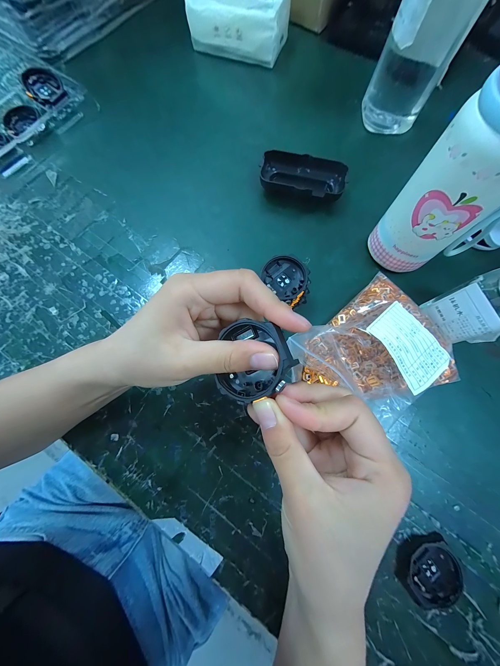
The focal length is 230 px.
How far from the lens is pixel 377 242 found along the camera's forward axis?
27.3 centimetres

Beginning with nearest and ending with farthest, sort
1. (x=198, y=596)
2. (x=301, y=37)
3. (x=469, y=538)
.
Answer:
(x=469, y=538)
(x=198, y=596)
(x=301, y=37)

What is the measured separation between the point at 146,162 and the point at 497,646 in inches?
25.27

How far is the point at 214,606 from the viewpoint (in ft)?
1.237

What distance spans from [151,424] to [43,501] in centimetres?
29.3

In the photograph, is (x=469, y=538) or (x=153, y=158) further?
(x=153, y=158)

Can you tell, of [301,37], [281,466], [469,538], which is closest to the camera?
[281,466]

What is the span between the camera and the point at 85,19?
1.237ft

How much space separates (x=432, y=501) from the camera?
8.96 inches

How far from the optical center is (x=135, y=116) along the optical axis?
1.147 feet

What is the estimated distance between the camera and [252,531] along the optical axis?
0.721ft

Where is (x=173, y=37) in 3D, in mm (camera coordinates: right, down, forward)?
(-130, -506, 397)

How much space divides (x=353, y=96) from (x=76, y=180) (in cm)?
43.8

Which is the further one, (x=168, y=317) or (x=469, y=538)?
(x=469, y=538)

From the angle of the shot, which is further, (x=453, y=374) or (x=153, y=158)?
(x=153, y=158)

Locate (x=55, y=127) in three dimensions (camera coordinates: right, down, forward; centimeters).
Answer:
(-27.4, -29.0, 33.2)

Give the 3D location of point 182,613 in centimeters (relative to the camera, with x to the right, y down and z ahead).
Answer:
(-9.8, 40.7, 34.0)

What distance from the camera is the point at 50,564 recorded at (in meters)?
0.302

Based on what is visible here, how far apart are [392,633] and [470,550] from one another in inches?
4.04

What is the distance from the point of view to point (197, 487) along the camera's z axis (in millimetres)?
229

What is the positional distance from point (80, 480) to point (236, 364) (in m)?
0.422

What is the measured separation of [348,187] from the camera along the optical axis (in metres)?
0.315

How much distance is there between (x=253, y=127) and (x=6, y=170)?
344 millimetres
